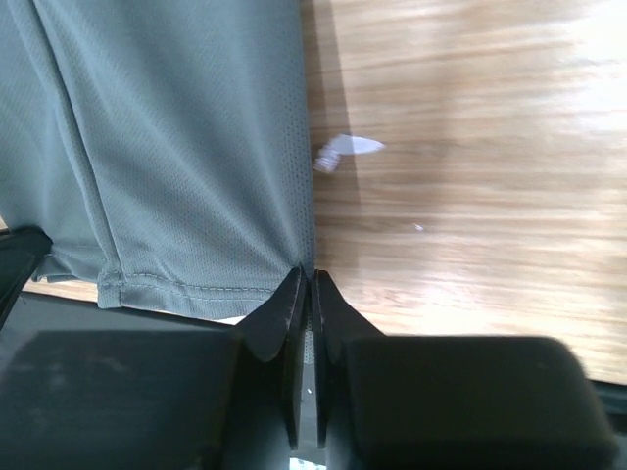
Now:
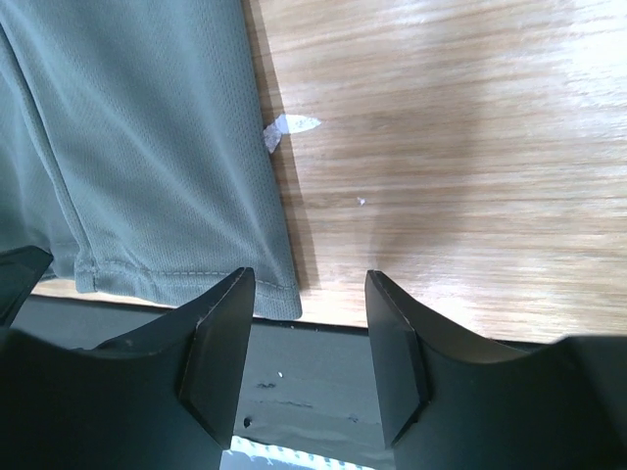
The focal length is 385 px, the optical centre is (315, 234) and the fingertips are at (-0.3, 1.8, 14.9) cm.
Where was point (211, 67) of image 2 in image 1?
[260, 84]
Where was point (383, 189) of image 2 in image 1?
[443, 217]
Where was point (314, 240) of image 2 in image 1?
[363, 263]
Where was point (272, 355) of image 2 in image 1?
[305, 373]
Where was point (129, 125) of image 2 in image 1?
[171, 139]
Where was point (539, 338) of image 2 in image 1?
[606, 377]
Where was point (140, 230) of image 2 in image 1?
[176, 244]
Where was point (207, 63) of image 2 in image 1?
[256, 79]
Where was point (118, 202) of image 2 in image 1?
[154, 214]
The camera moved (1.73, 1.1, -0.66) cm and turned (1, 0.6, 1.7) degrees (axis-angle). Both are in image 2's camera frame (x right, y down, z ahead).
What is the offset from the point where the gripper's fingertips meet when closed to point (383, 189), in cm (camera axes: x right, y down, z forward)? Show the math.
In image 1: (443, 217)
Lens distortion: small
Corrected for the turn = (443, 217) rotated by (-1, -0.6, -1.7) degrees = (438, 220)
Disparity in x = 438 - 383 = 55 px
Pixels from centre = 438 - 315 = 123 px
Depth = (focal length · move right - pixels from centre · move ahead) / disparity = (385 · 1.73 - 123 · (-0.66)) / 55 = (666.05 - (-81.18)) / 55 = 747.23 / 55 = 13.6 cm
Right of the camera = (x - centre x) · depth / focal length = (383 - 315) · 13.6 / 385 = 2.4 cm
Down from the camera = (y - centre y) · depth / focal length = (189 - 234) · 13.6 / 385 = -1.6 cm
From the fingertips = (right, down, depth) - fingertips = (2.4, -1.6, 13.6) - (-0.3, 1.8, 14.9) = (2.7, -3.4, -1.3) cm
Would closing now pinch that exact spot? no
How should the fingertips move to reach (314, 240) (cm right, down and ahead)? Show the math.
In image 1: (363, 263)
Lens distortion: small
Corrected for the turn = (363, 263) rotated by (-1, -0.6, -1.7) degrees = (360, 268)
Disparity in x = 360 - 314 = 46 px
Pixels from centre = 360 - 315 = 45 px
Depth = (focal length · move right - pixels from centre · move ahead) / disparity = (385 · 1.73 - 45 · (-0.66)) / 46 = (666.05 - (-29.7)) / 46 = 695.75 / 46 = 15.1 cm
Right of the camera = (x - centre x) · depth / focal length = (314 - 315) · 15.1 / 385 = 0.0 cm
Down from the camera = (y - centre y) · depth / focal length = (240 - 234) · 15.1 / 385 = 0.2 cm
From the fingertips = (right, down, depth) - fingertips = (0.0, 0.2, 15.1) - (-0.3, 1.8, 14.9) = (0.3, -1.6, 0.2) cm
Would closing now pinch that exact spot? maybe
